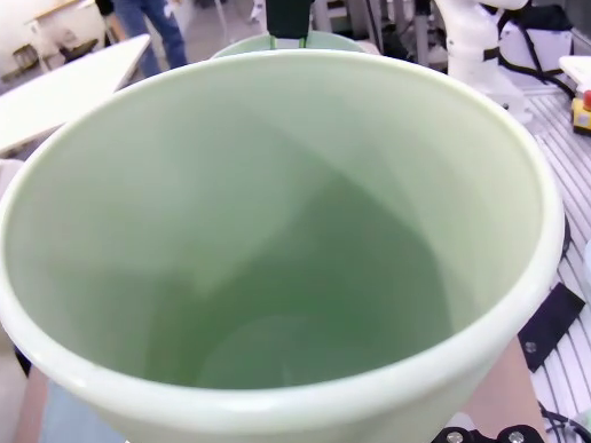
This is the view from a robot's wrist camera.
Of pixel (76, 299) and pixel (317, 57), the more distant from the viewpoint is pixel (317, 57).
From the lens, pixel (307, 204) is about 12.7 cm away.
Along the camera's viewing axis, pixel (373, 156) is 11.2 cm out.
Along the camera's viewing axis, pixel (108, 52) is 135.9 cm out.
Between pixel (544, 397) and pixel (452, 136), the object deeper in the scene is pixel (544, 397).
